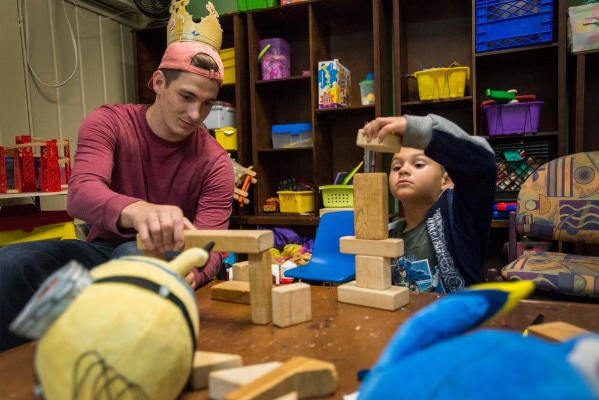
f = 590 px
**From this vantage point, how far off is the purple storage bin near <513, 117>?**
Looks like 243.1 centimeters.

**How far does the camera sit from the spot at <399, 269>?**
154.2 centimeters.

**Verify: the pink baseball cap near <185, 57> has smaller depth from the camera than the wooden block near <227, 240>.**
no

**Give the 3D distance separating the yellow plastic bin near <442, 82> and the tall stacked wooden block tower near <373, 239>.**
My estimate is 149.6 centimeters.

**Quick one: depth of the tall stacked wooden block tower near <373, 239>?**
The depth is 122.3 centimeters.

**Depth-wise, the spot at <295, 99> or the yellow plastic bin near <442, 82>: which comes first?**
I'd say the yellow plastic bin near <442, 82>.

